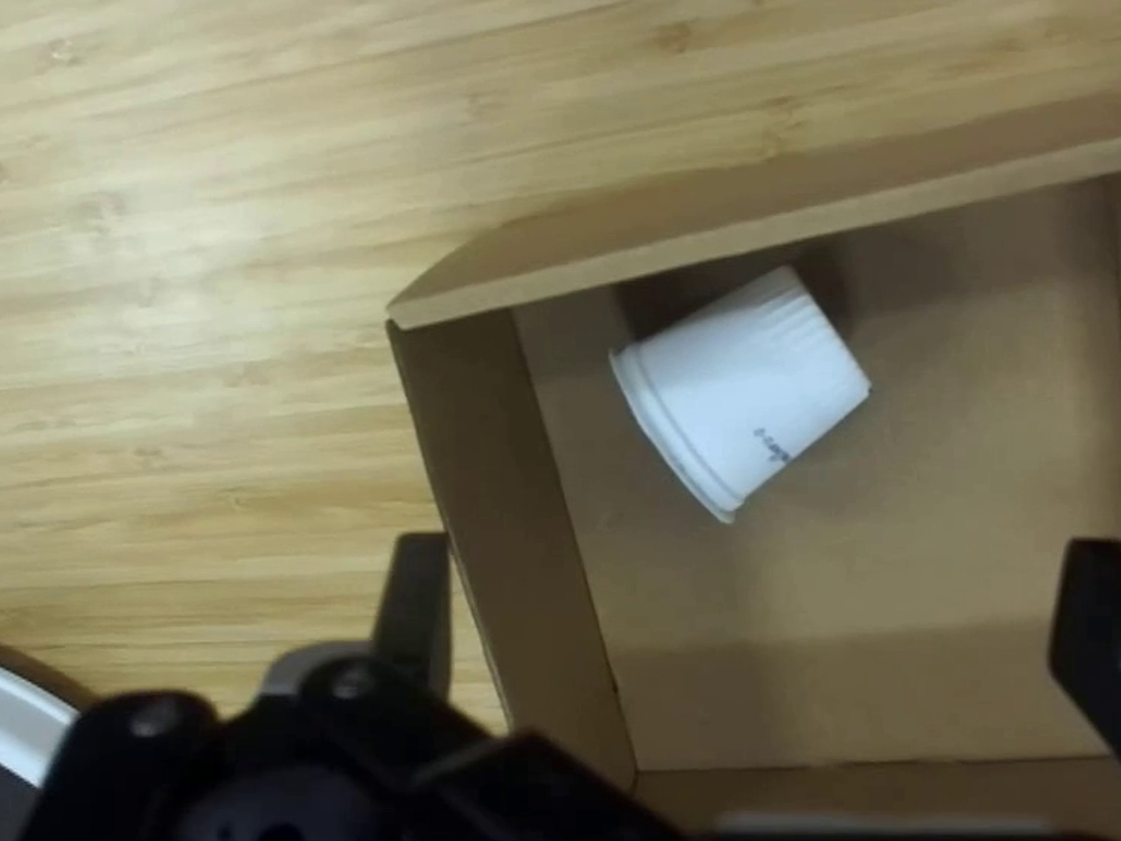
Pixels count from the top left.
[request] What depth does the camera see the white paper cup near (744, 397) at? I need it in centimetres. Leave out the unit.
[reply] 24.6
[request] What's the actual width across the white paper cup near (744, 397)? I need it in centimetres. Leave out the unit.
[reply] 4.7
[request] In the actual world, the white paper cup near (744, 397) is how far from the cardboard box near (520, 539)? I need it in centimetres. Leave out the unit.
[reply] 7.2
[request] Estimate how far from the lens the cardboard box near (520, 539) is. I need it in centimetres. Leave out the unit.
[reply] 28.4
